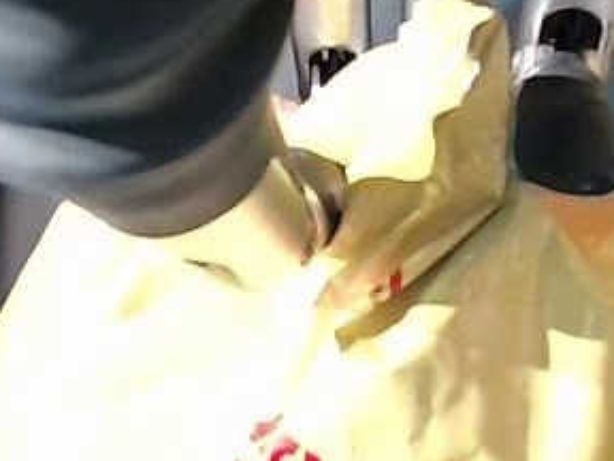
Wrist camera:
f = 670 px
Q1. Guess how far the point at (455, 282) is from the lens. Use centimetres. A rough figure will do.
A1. around 12 centimetres

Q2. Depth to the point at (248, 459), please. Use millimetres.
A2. around 118 millimetres

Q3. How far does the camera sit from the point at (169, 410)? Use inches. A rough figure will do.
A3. around 5 inches

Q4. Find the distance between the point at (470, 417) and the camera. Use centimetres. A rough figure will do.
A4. around 11 centimetres

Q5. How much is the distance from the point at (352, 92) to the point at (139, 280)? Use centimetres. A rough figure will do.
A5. around 6 centimetres

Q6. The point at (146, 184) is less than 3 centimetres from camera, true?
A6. no

